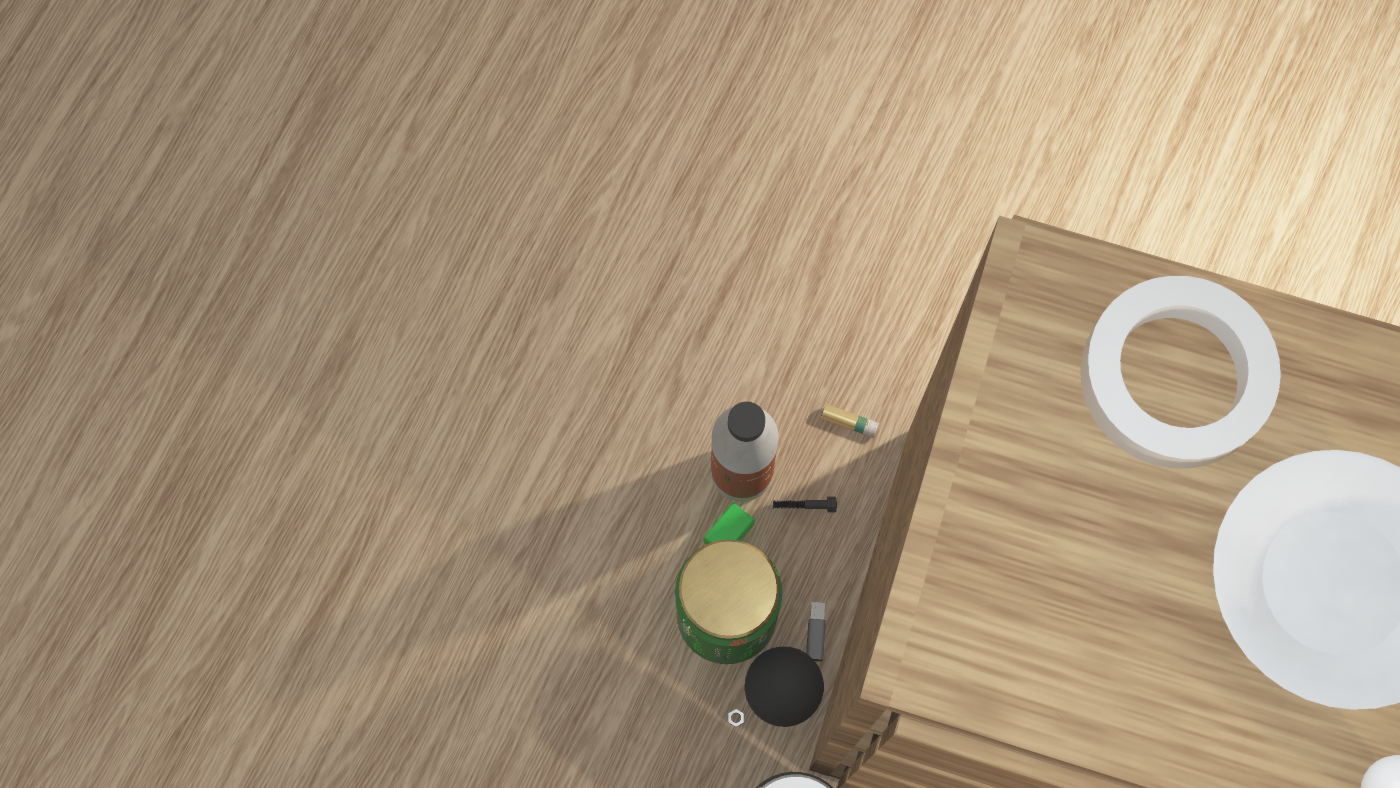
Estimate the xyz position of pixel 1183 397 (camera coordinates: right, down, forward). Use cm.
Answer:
(29.2, 0.2, 111.8)

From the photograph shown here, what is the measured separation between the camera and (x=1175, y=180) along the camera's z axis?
1717 mm

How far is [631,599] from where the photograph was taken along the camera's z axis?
161.0cm

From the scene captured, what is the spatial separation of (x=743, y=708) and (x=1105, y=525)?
0.56m

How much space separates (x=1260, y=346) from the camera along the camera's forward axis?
1.10 metres

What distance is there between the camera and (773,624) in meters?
1.51

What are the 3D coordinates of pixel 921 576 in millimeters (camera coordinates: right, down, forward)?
(130, 107, 1088)

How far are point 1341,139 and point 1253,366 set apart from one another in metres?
0.72

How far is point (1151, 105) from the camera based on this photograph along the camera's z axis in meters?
1.74

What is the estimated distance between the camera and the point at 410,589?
5.289ft

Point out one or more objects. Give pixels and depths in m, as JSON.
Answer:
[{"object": "ball", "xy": [784, 686], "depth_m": 1.523}, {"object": "plate", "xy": [1317, 577], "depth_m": 1.084}]

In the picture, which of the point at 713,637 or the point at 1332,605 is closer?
the point at 1332,605

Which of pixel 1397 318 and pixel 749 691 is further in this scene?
pixel 1397 318

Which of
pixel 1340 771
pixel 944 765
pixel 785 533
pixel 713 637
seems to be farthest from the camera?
pixel 785 533

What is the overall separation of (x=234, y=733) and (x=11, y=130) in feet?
2.00

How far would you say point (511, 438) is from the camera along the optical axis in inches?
64.94

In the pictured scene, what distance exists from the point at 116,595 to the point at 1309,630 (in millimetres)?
1014

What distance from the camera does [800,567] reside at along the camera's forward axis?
63.68 inches
